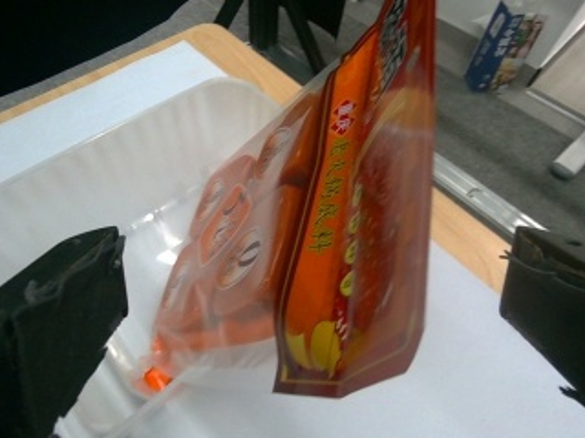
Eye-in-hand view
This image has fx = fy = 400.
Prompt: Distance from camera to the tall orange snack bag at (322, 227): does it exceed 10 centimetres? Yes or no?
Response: Yes

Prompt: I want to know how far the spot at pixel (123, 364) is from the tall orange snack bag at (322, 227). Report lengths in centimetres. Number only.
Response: 18.7

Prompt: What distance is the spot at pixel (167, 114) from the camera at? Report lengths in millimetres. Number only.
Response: 270

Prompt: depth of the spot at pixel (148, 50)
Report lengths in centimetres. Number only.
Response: 46.6

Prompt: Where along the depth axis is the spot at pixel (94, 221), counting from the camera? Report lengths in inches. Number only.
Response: 11.1

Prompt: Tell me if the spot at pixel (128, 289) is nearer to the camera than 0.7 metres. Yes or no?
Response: Yes

